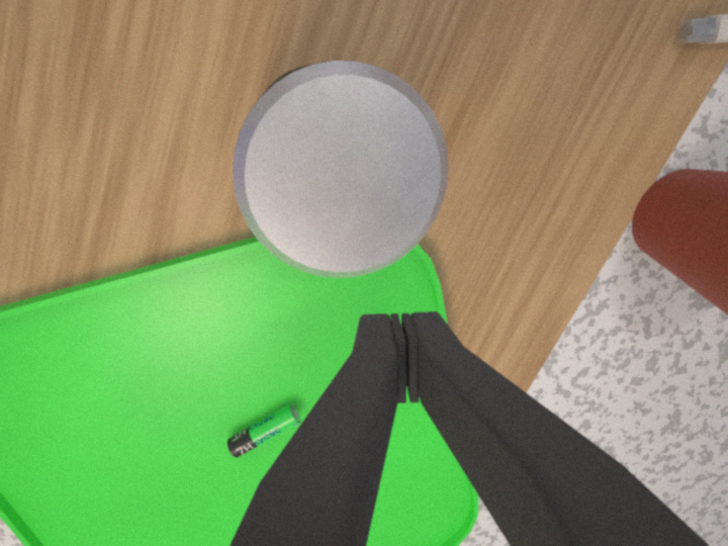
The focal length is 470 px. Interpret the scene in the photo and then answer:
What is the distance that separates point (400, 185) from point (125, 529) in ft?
1.108

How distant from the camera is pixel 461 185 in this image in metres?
0.280

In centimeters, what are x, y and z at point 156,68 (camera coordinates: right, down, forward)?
(-10.2, -10.1, 23.0)

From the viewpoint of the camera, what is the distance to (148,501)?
13.11 inches

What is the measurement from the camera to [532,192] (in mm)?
289

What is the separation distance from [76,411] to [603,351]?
1.203ft

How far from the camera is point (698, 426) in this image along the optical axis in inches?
15.79

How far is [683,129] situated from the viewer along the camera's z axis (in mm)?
288

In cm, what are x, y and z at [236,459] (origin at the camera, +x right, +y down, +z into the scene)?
(-9.1, 13.2, 33.1)

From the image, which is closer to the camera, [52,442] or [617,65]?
[617,65]

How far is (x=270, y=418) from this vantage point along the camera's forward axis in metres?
0.311

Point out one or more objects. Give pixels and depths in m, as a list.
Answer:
- tray [189,379]: 0.299 m
- plug [705,29]: 0.253 m
- can [340,168]: 0.154 m
- battery [264,431]: 0.308 m

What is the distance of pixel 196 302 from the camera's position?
279 millimetres

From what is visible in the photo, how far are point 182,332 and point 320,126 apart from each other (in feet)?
0.614

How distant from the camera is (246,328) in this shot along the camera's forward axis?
0.291 m

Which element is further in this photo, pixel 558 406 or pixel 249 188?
pixel 558 406

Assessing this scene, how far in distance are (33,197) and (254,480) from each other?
0.234 metres

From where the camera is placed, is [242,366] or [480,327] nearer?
[242,366]
